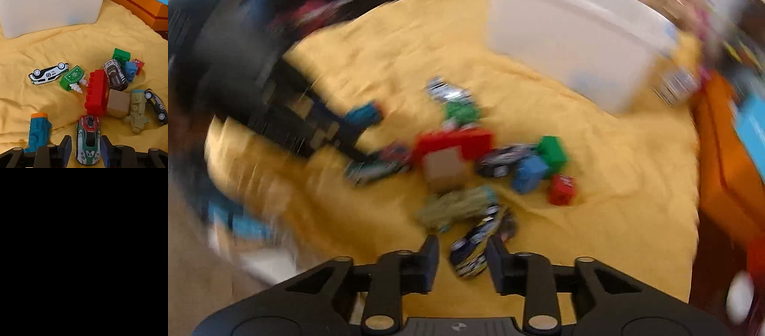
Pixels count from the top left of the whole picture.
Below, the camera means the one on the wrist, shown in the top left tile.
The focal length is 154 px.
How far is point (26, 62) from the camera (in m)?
0.251
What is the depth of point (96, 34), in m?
0.318
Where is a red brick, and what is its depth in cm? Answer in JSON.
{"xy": [96, 94], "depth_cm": 20.4}
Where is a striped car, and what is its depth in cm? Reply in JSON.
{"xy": [115, 77], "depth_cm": 23.8}
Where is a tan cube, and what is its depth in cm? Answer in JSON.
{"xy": [117, 103], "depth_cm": 20.0}
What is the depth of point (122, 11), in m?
0.403
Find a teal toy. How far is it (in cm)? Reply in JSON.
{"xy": [39, 133], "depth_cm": 16.9}
